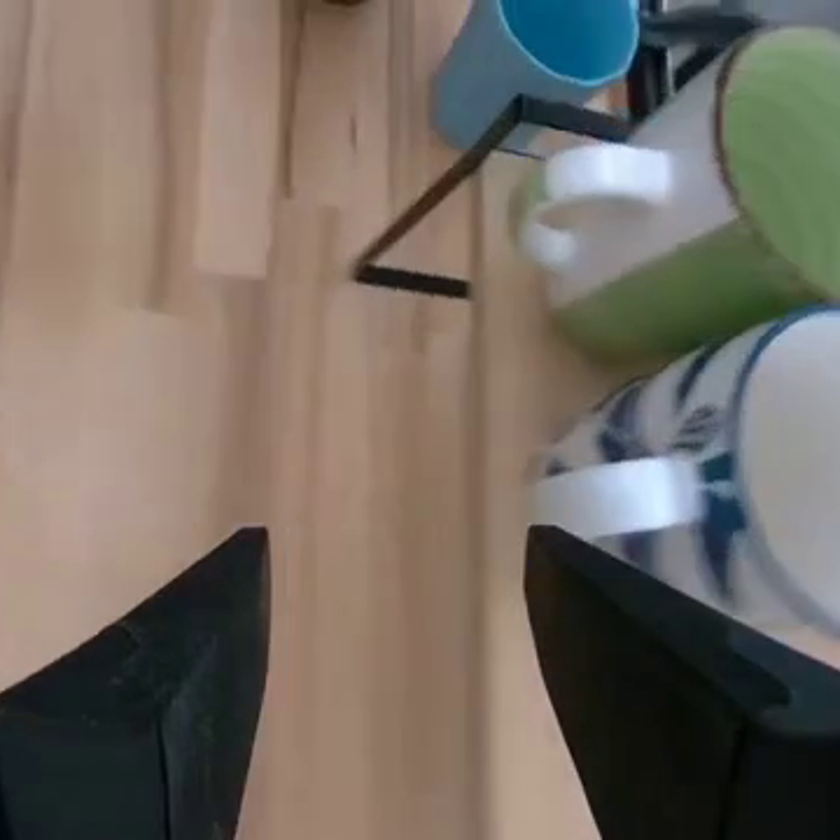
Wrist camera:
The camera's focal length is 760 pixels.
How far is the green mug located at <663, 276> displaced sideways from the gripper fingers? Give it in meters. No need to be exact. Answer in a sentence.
In the left-right direction, the green mug located at <663, 276> is displaced from the claw by 0.09 m right.
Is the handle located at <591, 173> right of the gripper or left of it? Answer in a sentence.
Measured against the claw, the handle located at <591, 173> lies right.
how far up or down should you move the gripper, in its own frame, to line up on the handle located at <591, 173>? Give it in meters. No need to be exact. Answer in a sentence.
The up/down move of the end effector in its own frame that lines it up with the handle located at <591, 173> is 0.05 m up.
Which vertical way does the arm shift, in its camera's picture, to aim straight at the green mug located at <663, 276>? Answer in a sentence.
For the jaws to point directly at the green mug located at <663, 276>, the camera frame direction is up.
